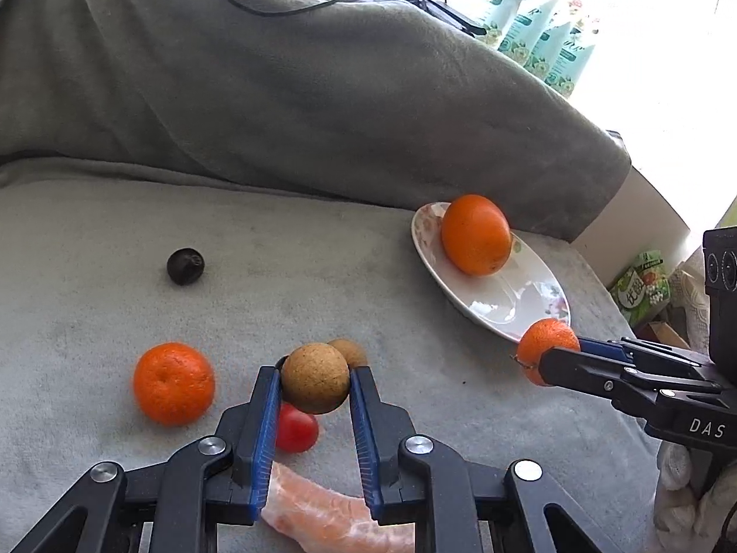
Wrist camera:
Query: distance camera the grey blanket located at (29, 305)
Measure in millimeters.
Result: About 171 mm.
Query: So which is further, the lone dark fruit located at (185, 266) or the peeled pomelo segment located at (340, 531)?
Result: The lone dark fruit.
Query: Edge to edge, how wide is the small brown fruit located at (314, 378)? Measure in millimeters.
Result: About 22 mm.
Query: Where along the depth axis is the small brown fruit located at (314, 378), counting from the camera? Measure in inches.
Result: About 4.4 in.
